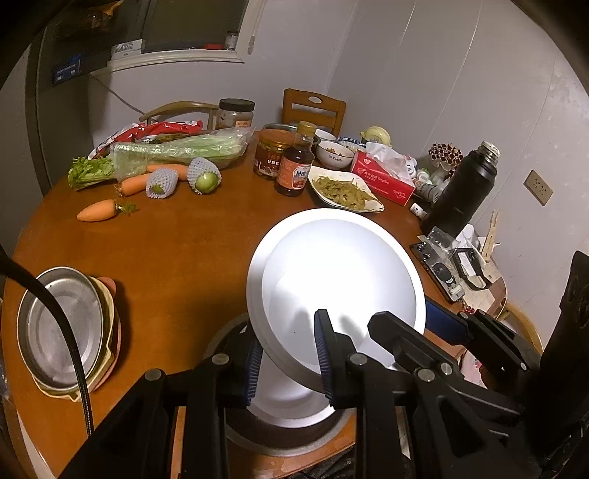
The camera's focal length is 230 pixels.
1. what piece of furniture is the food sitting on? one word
table
2. how far away is the black flask located at x=464, y=192 from the steel bowl located at x=279, y=442
Tell me briefly.
Around 554 mm, point to point.
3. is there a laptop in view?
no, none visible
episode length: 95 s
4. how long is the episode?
95 seconds
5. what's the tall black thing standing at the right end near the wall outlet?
It's a black thermos-style bottle with a silver cap.
